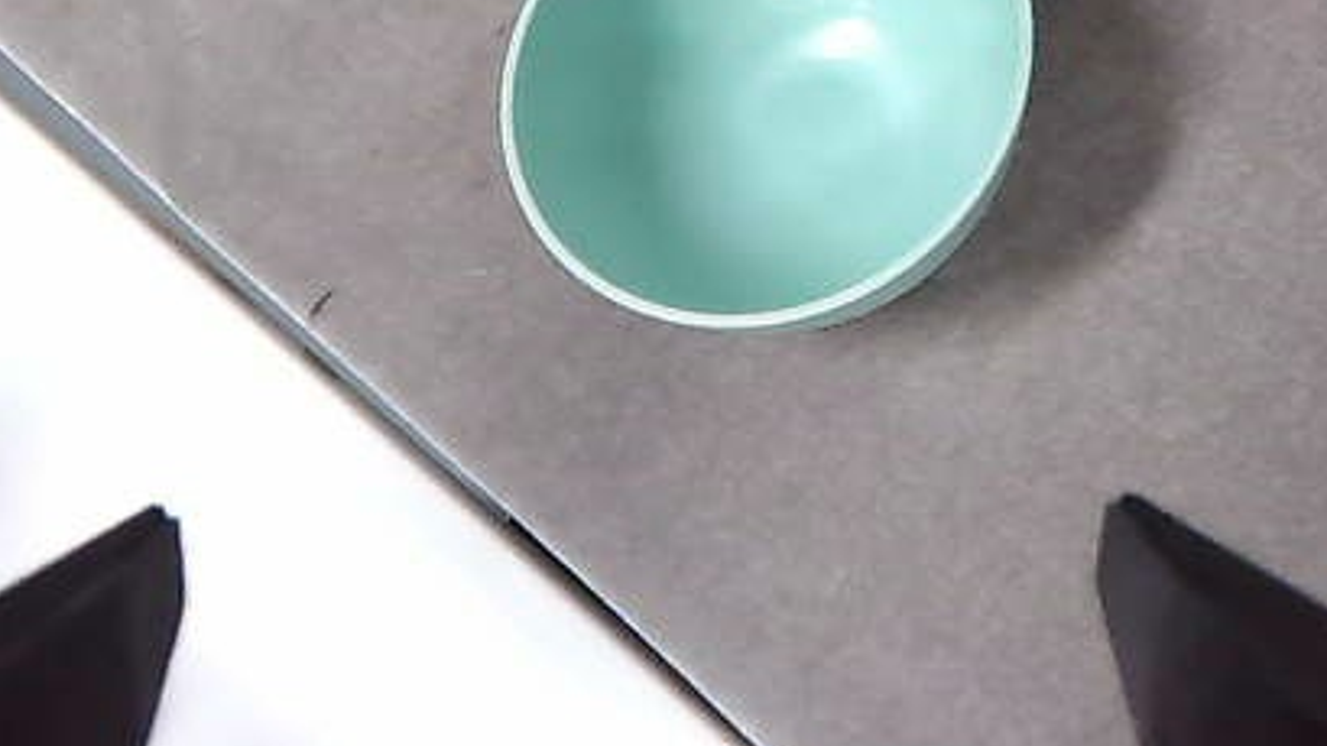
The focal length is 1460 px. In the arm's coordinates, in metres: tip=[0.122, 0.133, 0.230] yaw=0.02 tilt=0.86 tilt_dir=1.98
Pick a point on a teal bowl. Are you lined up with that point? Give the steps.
Teal bowl: pixel (770, 72)
Going straight down, the gripper lands at: (1052, 723)
Offset right in the image ≈ -0.051 m
Offset up in the image ≈ 0.155 m
Image right, in the arm's axes = (cos(yaw), sin(yaw)) = (cos(0.02), sin(0.02)) = (1.000, 0.020)
Image up, in the arm's axes = (-sin(yaw), cos(yaw)) = (-0.020, 1.000)
Move = offset right × image right + offset up × image up = -0.051 × (1.000, 0.020) + 0.155 × (-0.020, 1.000) = (-0.054, 0.154) m
Target = tip + move = (0.122, 0.133) + (-0.054, 0.154) = (0.068, 0.287) m
Distance to move = √((-0.054)² + 0.154²) = 0.163 m
Lined up (within 0.02 m)? 0.163 ≥ 0.02, so no
